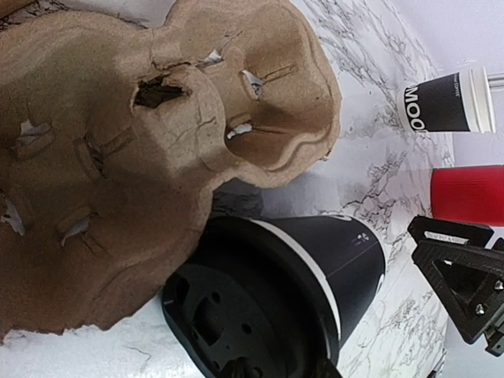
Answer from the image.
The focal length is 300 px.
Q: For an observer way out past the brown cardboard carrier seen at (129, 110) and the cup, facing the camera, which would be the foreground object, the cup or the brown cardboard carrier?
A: the cup
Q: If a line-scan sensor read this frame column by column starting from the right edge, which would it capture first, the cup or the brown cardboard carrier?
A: the cup
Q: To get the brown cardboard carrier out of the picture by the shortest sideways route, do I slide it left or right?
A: left
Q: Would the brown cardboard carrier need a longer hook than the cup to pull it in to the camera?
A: no
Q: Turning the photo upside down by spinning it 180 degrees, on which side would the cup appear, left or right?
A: left
